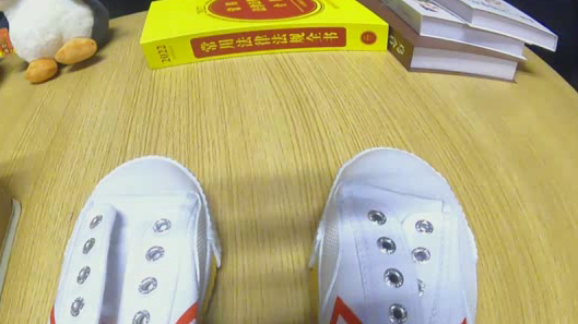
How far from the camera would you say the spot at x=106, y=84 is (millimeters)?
It's roughly 353 millimeters from the lens.

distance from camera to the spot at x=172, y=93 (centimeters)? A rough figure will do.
It's about 33 centimeters away.

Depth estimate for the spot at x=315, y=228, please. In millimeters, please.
Roughly 225 millimeters from the viewpoint.

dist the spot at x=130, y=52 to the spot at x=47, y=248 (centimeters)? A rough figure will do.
Just about 30 centimeters.

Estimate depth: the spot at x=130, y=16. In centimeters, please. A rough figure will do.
Close to 49 centimeters.

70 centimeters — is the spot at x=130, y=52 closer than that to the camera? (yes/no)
yes

